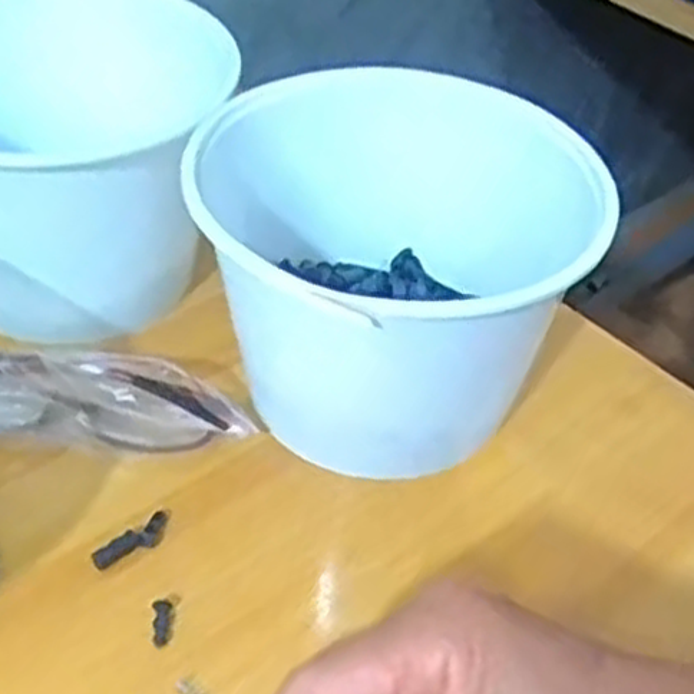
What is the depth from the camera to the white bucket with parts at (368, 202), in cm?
43.7
